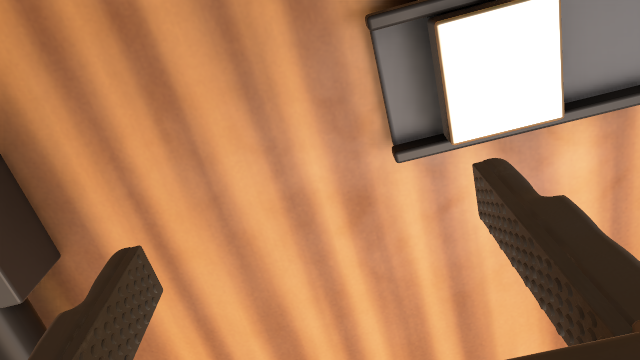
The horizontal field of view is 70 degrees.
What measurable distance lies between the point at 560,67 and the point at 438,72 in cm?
5.4

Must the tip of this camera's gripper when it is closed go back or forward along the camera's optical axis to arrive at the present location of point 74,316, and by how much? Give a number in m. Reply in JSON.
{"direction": "back", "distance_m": 0.030}

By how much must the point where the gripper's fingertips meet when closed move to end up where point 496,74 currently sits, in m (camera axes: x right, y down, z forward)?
(0.084, -0.065, 0.057)

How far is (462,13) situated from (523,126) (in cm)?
6.2

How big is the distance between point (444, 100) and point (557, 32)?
56mm

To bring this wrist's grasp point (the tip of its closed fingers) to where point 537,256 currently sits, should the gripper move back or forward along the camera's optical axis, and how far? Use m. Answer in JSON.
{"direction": "back", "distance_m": 0.050}

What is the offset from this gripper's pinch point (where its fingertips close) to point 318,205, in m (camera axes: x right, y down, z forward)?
(0.003, -0.001, 0.122)

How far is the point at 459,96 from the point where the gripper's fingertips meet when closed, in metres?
0.107

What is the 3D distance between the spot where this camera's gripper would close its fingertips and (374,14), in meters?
0.113

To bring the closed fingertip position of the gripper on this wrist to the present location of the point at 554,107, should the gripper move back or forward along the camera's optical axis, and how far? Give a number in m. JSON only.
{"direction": "forward", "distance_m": 0.064}

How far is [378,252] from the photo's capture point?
291mm

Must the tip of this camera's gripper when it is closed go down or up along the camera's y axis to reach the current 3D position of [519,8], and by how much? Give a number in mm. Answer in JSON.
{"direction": "up", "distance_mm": 91}

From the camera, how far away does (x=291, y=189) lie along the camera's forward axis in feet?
0.889

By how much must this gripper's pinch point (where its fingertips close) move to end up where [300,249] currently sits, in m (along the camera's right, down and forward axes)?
(-0.009, 0.027, 0.135)

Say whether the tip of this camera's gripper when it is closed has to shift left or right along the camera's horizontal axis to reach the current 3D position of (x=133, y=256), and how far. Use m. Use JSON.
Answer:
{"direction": "left", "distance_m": 0.056}

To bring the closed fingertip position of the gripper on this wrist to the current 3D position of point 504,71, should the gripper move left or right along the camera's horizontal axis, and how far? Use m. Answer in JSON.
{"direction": "right", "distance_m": 0.088}

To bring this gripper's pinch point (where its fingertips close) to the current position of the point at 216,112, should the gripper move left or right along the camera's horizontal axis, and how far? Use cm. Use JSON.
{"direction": "left", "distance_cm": 5.2}

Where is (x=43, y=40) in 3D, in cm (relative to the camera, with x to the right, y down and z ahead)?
(-13.9, -7.0, 23.2)

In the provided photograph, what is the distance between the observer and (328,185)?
0.887 ft

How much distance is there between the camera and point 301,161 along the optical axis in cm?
26.4
